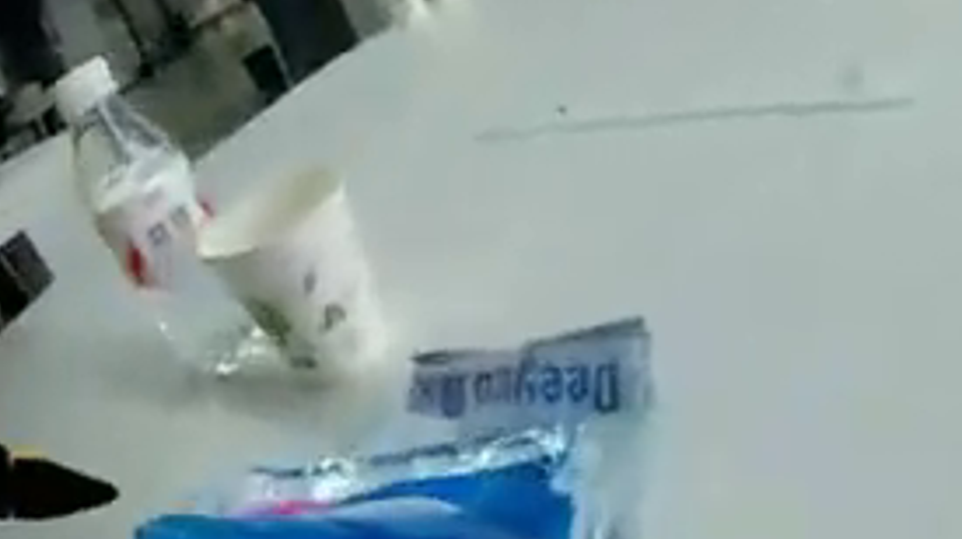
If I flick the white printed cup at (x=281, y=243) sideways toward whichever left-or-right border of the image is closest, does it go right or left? left
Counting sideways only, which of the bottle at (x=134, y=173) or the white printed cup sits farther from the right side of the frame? the bottle
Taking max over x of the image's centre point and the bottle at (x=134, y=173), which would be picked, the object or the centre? the centre
